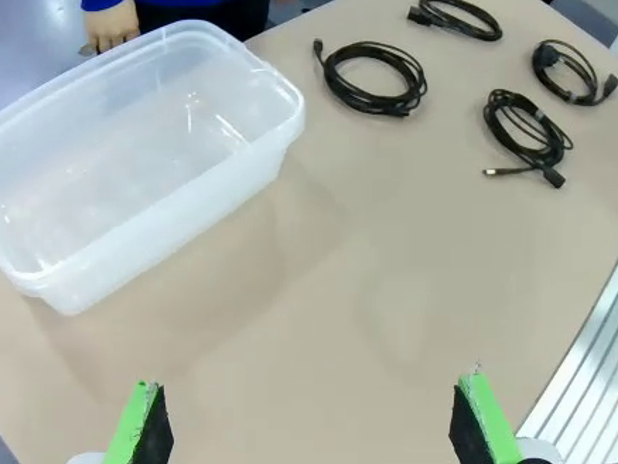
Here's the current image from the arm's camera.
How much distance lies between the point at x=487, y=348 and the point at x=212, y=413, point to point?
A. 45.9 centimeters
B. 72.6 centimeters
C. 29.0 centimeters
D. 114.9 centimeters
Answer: C
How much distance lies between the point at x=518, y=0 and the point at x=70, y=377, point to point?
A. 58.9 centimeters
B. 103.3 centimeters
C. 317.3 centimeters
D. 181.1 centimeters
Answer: B
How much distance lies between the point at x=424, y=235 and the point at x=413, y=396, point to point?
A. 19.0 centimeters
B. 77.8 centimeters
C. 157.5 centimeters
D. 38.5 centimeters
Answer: A
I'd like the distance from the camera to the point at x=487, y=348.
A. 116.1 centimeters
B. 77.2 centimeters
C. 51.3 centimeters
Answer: C
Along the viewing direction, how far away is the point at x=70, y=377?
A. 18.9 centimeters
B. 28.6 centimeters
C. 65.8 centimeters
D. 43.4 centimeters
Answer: D
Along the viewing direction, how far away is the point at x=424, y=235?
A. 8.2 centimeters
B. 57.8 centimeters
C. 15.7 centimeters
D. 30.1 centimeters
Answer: B
